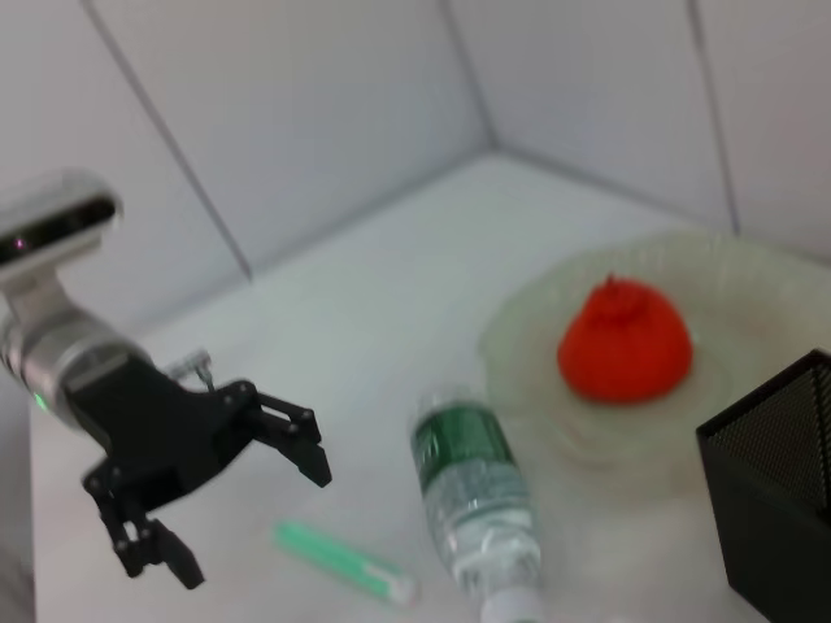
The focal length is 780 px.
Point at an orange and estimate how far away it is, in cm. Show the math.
Position in the image: (626, 340)
Edge pixels: (594, 401), (663, 296)
Apparent span = sqrt((663 - 594)**2 + (401 - 296)**2) = 126 px
True span ~ 8.1 cm
Distance from the camera = focal length * true span / apparent span = 780 * 8.1 / 126 = 50.1 cm
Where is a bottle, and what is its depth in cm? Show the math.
Position in the image: (487, 508)
Edge pixels: (427, 522), (530, 502)
Apparent span = sqrt((530 - 427)**2 + (522 - 502)**2) = 105 px
True span ~ 5.9 cm
Distance from the camera = focal length * true span / apparent span = 780 * 5.9 / 105 = 43.8 cm
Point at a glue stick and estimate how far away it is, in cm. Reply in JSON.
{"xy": [344, 562], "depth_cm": 47.4}
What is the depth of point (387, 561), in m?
0.475
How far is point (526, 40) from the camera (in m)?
0.777
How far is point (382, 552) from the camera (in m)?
0.482
